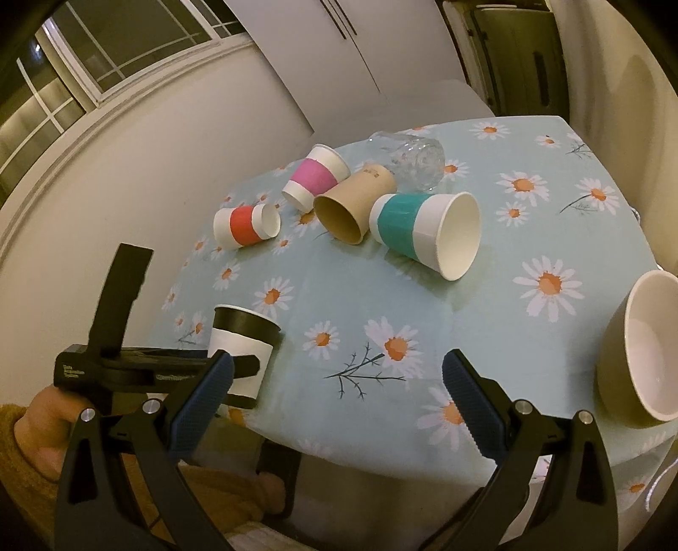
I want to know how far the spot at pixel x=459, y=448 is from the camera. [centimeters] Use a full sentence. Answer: The spot at pixel x=459, y=448 lies at roughly 13.8 cm from the camera.
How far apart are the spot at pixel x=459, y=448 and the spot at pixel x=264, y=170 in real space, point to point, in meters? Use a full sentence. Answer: As the crow flies, the spot at pixel x=459, y=448 to the spot at pixel x=264, y=170 is 1.304 m.
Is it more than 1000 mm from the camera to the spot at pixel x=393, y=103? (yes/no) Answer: no
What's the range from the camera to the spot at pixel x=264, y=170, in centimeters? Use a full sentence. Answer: The camera is separated from the spot at pixel x=264, y=170 by 117.0 cm.
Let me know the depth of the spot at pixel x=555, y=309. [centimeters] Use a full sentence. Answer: In camera coordinates, the spot at pixel x=555, y=309 has a depth of 15.3 cm.
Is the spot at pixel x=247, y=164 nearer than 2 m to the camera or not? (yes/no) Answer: yes
